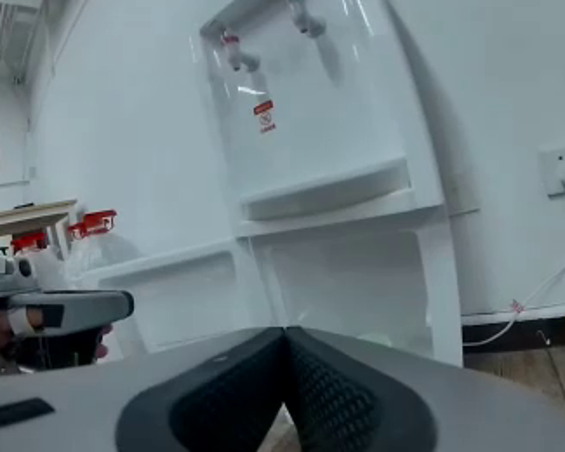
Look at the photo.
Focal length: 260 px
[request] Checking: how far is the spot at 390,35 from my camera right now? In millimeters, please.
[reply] It's roughly 224 millimeters from the lens.
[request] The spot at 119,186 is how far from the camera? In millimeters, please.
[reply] Close to 1190 millimeters.
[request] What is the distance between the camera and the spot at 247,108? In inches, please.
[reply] Close to 14.6 inches.
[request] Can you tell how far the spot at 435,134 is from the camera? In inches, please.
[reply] 17.7 inches or so.
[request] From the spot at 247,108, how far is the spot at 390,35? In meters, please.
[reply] The distance is about 0.226 meters.
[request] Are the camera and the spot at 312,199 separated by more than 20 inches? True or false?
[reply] False.
